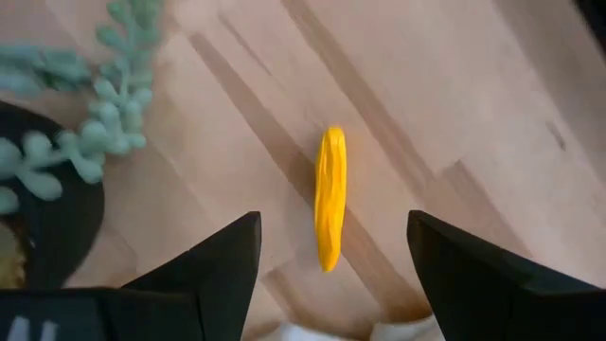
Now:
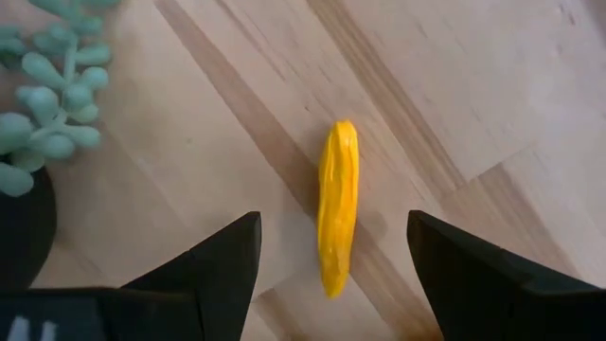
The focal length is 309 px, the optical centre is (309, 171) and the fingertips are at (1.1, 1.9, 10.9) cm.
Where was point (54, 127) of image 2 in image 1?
[117, 134]
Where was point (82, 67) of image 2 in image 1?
[133, 88]
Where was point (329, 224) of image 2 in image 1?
[323, 211]
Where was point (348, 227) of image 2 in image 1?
[338, 212]
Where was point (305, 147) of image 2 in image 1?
[304, 148]
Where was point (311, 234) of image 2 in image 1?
[310, 219]
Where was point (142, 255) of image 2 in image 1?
[169, 241]
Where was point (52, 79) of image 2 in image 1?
[114, 97]
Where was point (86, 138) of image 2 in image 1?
[137, 141]
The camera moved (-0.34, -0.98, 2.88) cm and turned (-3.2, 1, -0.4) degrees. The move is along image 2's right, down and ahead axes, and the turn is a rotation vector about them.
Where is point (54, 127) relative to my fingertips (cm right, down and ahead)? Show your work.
Match in image 1: (117, 134)
Lens distortion: small
Without the rotation = (117, 134) rotated by (3.2, -1, 0.4) degrees = (108, 114)
Disparity in x = 108 − 54 = 54 px
Pixels from centre = 108 − 309 = -201 px
Depth = (focal length × move right − pixels from centre × move ahead) / disparity = (309 × (-0.34) − (-201) × 2.88) / 54 = (-105.06 − (-578.88)) / 54 = 473.82 / 54 = 8.8 cm
Right of the camera ≈ -7.4 cm
Down from the camera ≈ -1.3 cm
Offset = (right, down, depth) − fingertips = (-7.4, -1.3, 8.8) − (1.1, 1.9, 10.9) = (-8.5, -3.2, -2.1) cm
Would the fingertips close on that exact spot? no
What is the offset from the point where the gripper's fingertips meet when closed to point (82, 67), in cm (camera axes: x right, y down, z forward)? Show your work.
Match in image 1: (133, 88)
Lens distortion: small
Without the rotation = (133, 88) rotated by (3.2, -1, 0.4) degrees = (123, 67)
Disparity in x = 123 − 82 = 41 px
Pixels from centre = 123 − 309 = -186 px
Depth = (focal length × move right − pixels from centre × move ahead) / disparity = (309 × (-0.34) − (-186) × 2.88) / 41 = (-105.06 − (-535.68)) / 41 = 430.62 / 41 = 10.5 cm
Right of the camera = (x − centre x) × depth / focal length = (82 − 309) × 10.5 / 309 = -7.7 cm
Down from the camera = (y − centre y) × depth / focal length = (67 − 171) × 10.5 / 309 = -3.5 cm
Offset = (right, down, depth) − fingertips = (-7.7, -3.5, 10.5) − (1.1, 1.9, 10.9) = (-8.8, -5.4, -0.4) cm
Would the fingertips close on that exact spot? no
